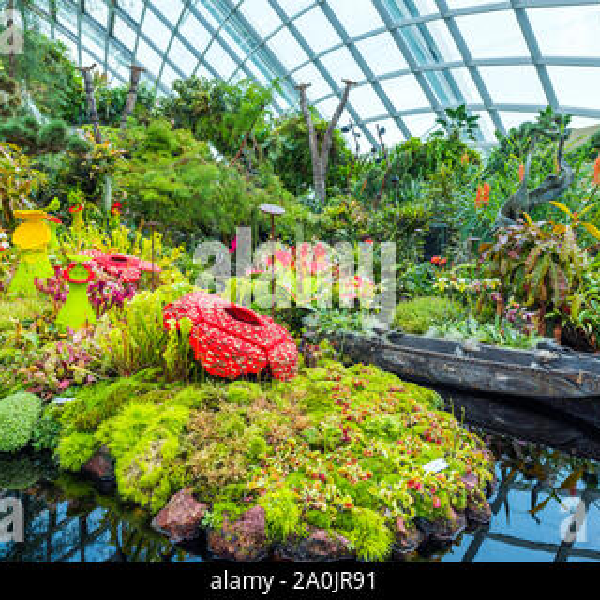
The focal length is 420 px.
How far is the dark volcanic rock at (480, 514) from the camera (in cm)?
173.4
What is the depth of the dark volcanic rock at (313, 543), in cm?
147.2
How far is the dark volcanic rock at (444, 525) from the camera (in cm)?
162.3
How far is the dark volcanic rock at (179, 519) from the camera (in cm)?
158.4
